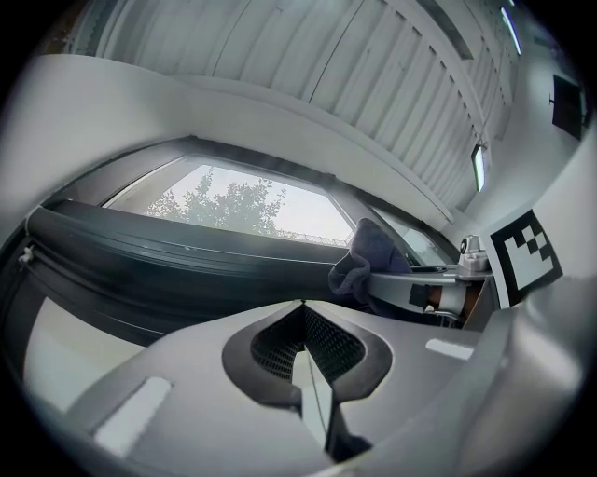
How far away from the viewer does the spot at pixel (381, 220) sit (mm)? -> Around 512mm
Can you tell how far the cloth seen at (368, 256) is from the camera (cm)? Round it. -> Around 15cm
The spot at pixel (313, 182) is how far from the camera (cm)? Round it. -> Around 92cm
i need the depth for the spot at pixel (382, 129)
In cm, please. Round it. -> Around 98cm
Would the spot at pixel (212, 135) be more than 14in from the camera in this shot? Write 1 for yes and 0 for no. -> 1
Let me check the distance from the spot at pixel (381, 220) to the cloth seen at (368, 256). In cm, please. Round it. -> Around 45cm
